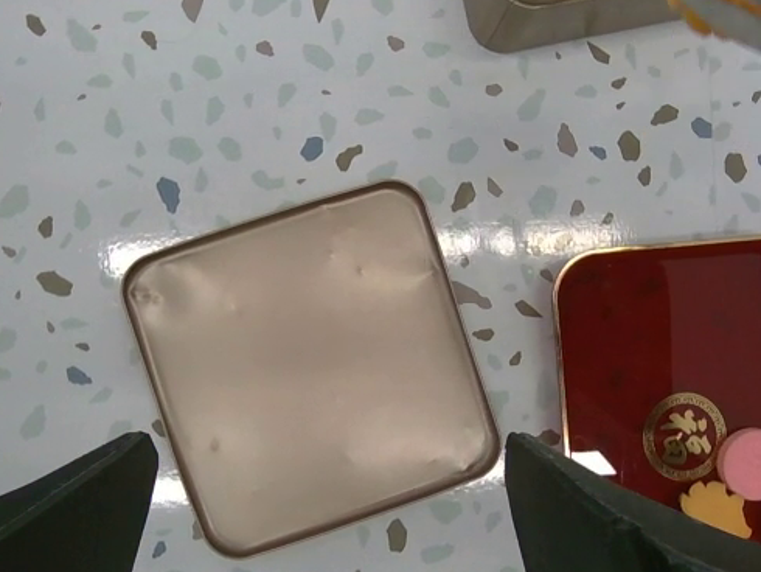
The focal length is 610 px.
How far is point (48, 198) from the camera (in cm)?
35.1
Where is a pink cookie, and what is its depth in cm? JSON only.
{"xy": [752, 457], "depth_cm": 37.4}
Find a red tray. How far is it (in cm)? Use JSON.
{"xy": [690, 344], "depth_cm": 37.8}
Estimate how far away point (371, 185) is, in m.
0.359
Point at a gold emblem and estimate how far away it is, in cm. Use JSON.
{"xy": [684, 426], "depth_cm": 37.8}
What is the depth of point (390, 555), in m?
0.369
